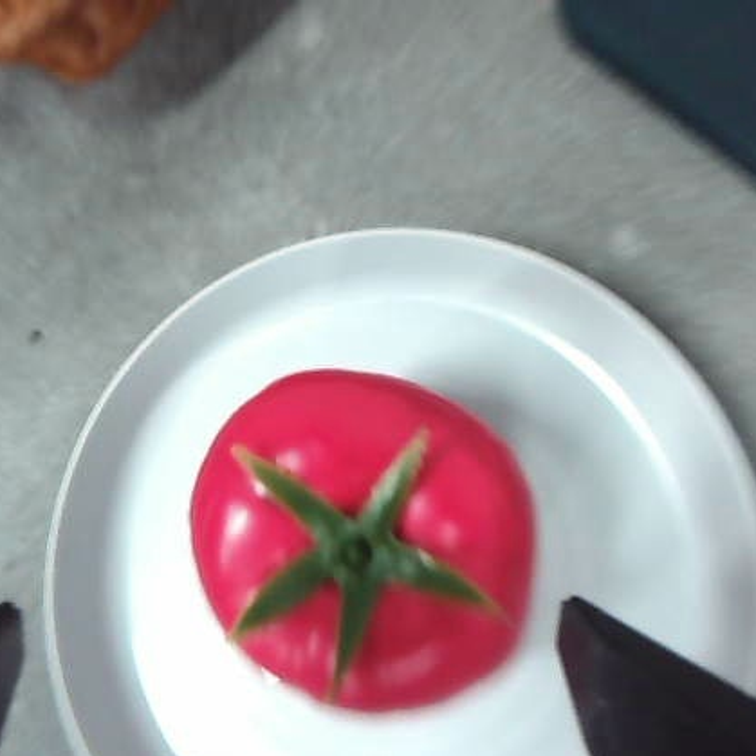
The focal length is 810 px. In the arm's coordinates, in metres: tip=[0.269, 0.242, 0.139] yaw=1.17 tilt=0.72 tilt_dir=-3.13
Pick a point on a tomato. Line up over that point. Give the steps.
Tomato: at (363, 538)
Where the gripper would land: (362, 636)
Error right in the image ~ 0.000 m
Error up in the image ~ 0.020 m
Image right, in the arm's axes = (cos(yaw), sin(yaw)) = (cos(1.17), sin(1.17)) = (0.390, 0.921)
Image up, in the arm's axes = (-sin(yaw), cos(yaw)) = (-0.921, 0.390)
Move = error right * image right + error up * image up = 0.000 * (0.390, 0.921) + 0.020 * (-0.921, 0.390) = (-0.018, 0.008) m
Target = tip + move = (0.269, 0.242) + (-0.018, 0.008) = (0.251, 0.250) m
Length of the move = sqrt((-0.018)**2 + 0.008**2) = 0.01970 m
Lined up before the move (within 0.02 m)? 0.01970 < 0.02, so yes
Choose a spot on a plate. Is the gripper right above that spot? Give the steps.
Plate: at (637, 433)
Where the gripper would land: (362, 636)
Error right in the image ~ 0.059 m
Error up in the image ~ 0.053 m
Image right, in the arm's axes = (cos(yaw), sin(yaw)) = (cos(1.17), sin(1.17)) = (0.390, 0.921)
Image up, in the arm's axes = (-sin(yaw), cos(yaw)) = (-0.921, 0.390)
Move = error right * image right + error up * image up = 0.059 * (0.390, 0.921) + 0.053 * (-0.921, 0.390) = (-0.026, 0.075) m
Target = tip + move = (0.269, 0.242) + (-0.026, 0.075) = (0.243, 0.317) m
Length of the move = sqrt((-0.026)**2 + 0.075**2) = 0.079 m
Lined up (within 0.02 m)? 0.079 >= 0.02, so no
